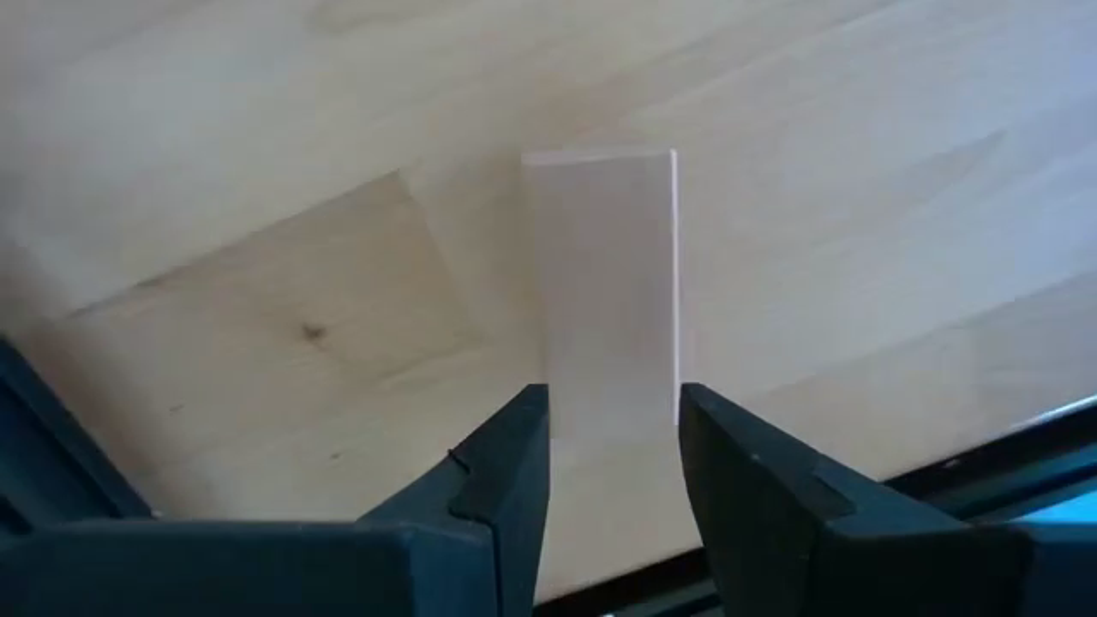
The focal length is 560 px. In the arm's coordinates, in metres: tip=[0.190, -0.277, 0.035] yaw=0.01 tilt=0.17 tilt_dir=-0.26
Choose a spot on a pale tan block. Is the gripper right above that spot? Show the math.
Pale tan block: pixel (604, 281)
Going straight down, the gripper lands at: (563, 322)
Error right in the image ~ 0.010 m
Error up in the image ~ 0.011 m
Image right, in the arm's axes = (cos(yaw), sin(yaw)) = (cos(0.01), sin(0.01)) = (1.000, 0.010)
Image up, in the arm's axes = (-sin(yaw), cos(yaw)) = (-0.010, 1.000)
Move = error right * image right + error up * image up = 0.010 * (1.000, 0.010) + 0.011 * (-0.010, 1.000) = (0.010, 0.011) m
Goal = tip + move = (0.190, -0.277) + (0.010, 0.011) = (0.200, -0.266) m
Length of the move = sqrt(0.010**2 + 0.011**2) = 0.015 m
Lined up (within 0.02 m)? 0.015 < 0.02, so yes
